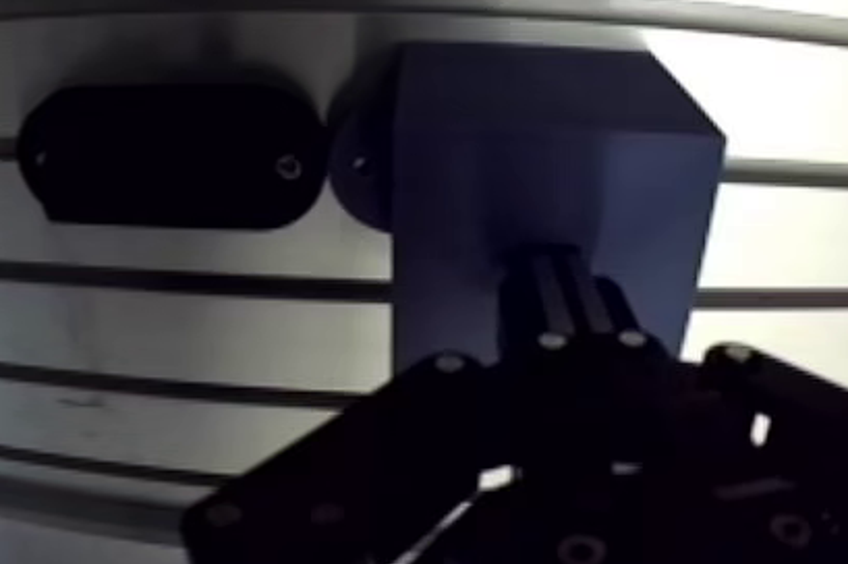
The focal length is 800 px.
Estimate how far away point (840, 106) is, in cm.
23.4
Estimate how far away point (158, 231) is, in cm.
26.1
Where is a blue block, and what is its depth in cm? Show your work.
Location: (556, 142)
Opposite edges: (392, 206), (712, 206)
Span in the image = 712 − 392 = 320 px
Real span ≈ 7.3 cm
Depth = focal length × real span ÷ span in the image = 800 × 7.3 ÷ 320 = 18.2 cm
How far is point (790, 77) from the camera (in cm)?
23.1
